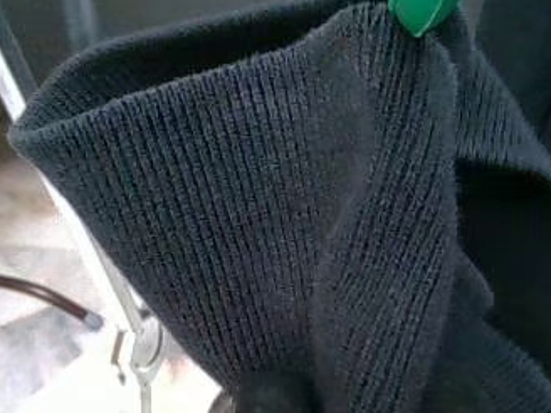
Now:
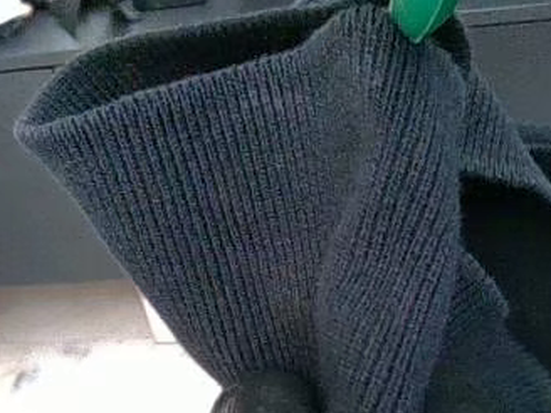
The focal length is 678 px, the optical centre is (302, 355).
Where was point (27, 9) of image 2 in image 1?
out of view
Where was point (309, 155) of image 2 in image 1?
moved
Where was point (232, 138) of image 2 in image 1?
moved
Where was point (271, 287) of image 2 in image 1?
moved
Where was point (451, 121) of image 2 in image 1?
on the gripper
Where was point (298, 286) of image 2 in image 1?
moved
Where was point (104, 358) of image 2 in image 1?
hidden
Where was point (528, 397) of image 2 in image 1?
on the gripper
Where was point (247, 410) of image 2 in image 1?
on the gripper
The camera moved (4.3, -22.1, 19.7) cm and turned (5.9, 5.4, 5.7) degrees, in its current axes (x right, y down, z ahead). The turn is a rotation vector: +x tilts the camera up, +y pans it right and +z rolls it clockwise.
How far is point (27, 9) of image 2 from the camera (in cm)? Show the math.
Match in image 1: out of view, so can't triangulate
Depth ≈ 81.0 cm
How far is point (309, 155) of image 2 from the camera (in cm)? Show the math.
Match in image 1: it moved, so can't triangulate
Depth ≈ 8.8 cm
